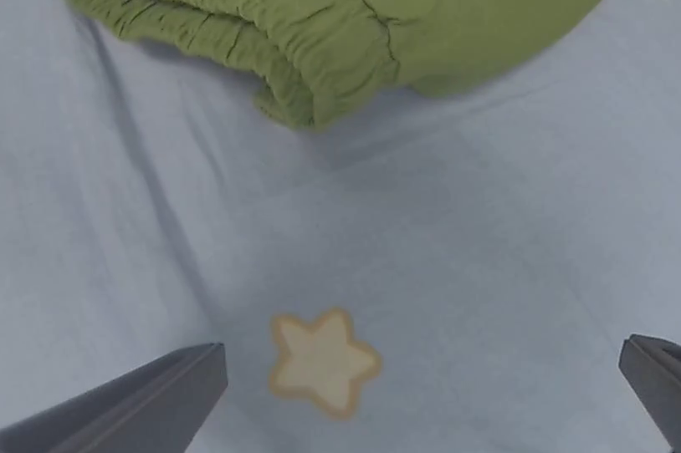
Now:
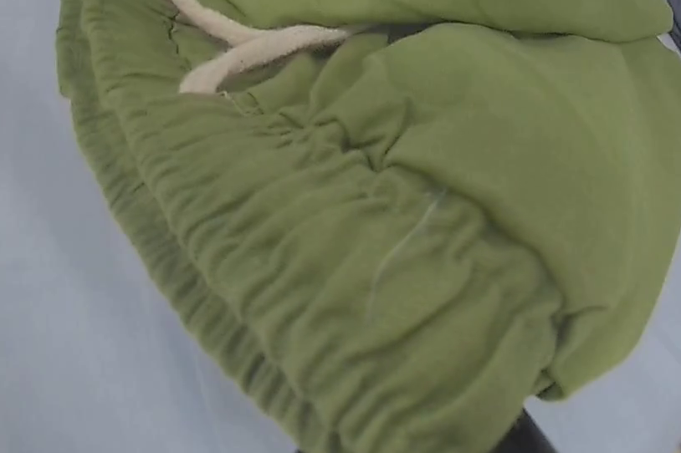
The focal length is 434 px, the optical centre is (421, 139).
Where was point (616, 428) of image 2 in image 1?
[662, 299]
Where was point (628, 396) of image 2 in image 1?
[667, 262]
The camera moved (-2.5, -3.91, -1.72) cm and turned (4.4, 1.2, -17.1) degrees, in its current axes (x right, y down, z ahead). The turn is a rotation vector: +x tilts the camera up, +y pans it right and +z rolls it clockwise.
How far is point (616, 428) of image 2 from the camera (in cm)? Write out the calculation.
In image 1: (662, 299)
Lens distortion: too large to triangulate
Depth by eye ~ 21.6 cm
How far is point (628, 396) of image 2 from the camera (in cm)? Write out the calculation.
In image 1: (667, 262)
Lens distortion: too large to triangulate
Depth by eye ~ 23.1 cm
